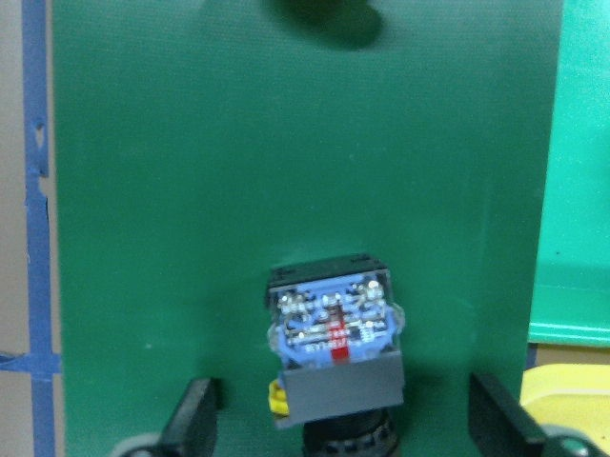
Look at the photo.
Is pixel [249, 66] further back in the scene than pixel [50, 328]? (Y/N)
Answer:
N
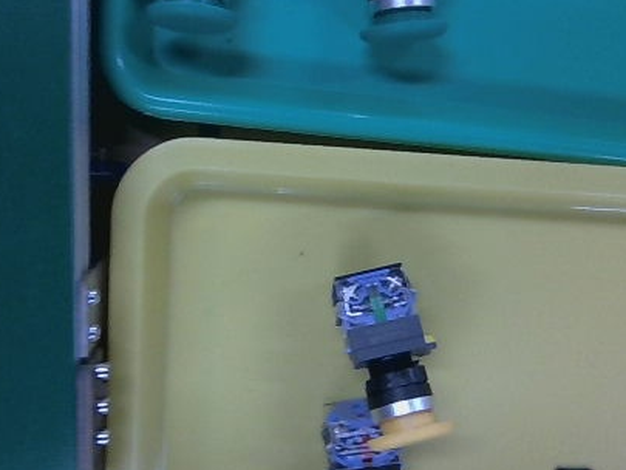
Is pixel [456, 446] further back in the scene than pixel [353, 166]? (Y/N)
Answer:
Y
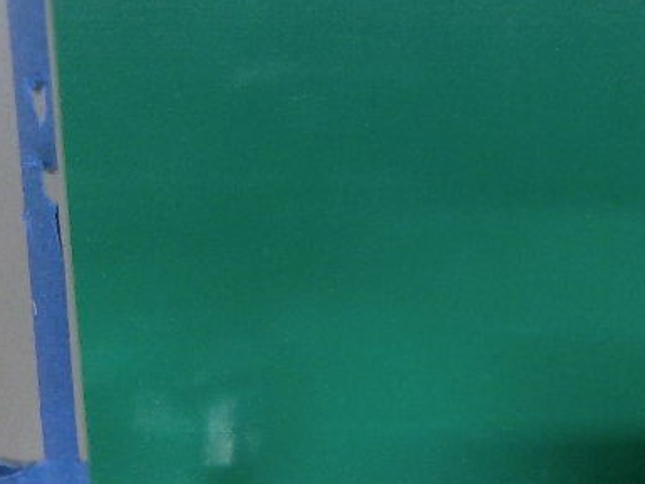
Is pixel [12, 186] further back in the scene than pixel [443, 402]? (Y/N)
Answer:
Y
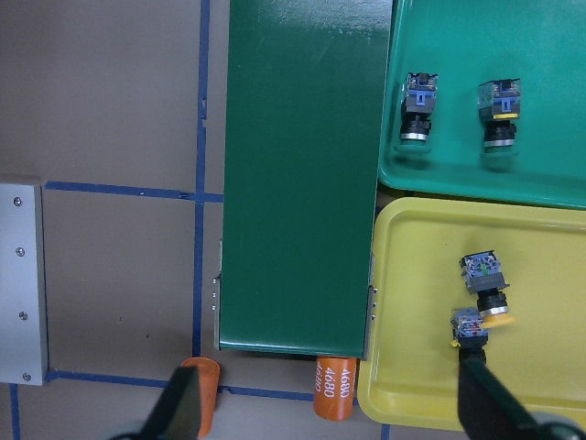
Is pixel [434, 280] further back in the scene than pixel [330, 236]? (Y/N)
Answer:
Y
